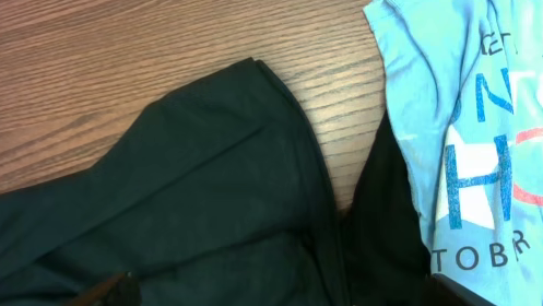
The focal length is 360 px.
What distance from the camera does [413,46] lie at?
0.844 ft

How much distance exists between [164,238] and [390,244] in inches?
7.38

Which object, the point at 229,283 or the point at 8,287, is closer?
the point at 229,283

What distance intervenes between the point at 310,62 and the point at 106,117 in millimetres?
191

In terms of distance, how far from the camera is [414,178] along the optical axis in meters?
0.254

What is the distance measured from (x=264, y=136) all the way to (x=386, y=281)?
146 mm

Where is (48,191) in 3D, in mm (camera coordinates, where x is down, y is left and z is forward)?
(36, 207, 331)

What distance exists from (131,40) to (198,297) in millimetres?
234

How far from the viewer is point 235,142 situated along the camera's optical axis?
0.959ft

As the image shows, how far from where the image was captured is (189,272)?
30.4 centimetres

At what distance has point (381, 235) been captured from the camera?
0.861ft

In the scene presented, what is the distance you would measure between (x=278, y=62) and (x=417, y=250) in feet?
0.601

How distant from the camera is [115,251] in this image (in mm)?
317

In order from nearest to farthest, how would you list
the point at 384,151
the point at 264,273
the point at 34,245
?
1. the point at 384,151
2. the point at 264,273
3. the point at 34,245

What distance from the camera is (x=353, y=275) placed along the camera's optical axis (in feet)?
0.893

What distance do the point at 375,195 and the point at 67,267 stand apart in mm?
284

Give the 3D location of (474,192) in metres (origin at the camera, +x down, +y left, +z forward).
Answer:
(0.026, -0.134, 0.228)

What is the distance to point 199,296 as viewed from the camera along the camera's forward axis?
11.92 inches

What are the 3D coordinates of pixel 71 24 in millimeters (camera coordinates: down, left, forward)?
(-118, 184, 331)

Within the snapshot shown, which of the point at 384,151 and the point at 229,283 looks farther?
the point at 229,283

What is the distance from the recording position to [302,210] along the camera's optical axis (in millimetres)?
286

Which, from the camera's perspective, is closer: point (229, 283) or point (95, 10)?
point (229, 283)

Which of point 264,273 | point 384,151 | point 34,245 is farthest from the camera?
point 34,245
